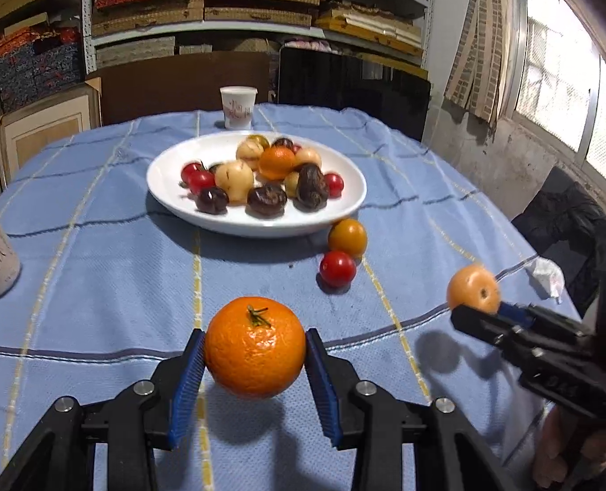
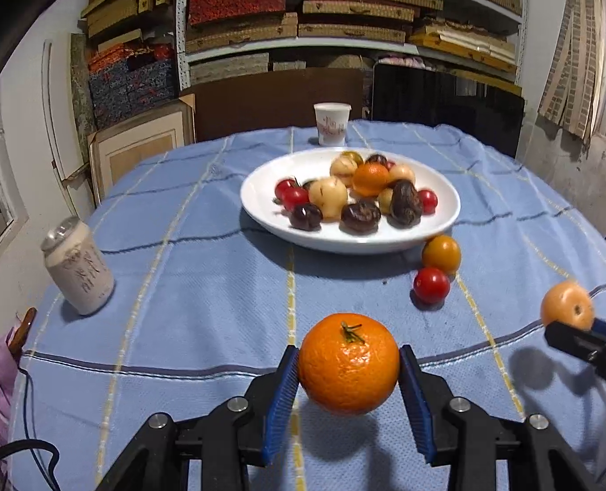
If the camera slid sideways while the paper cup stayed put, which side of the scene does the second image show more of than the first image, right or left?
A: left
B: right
A
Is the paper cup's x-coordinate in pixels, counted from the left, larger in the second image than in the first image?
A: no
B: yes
B
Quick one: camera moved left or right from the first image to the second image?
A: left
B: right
A
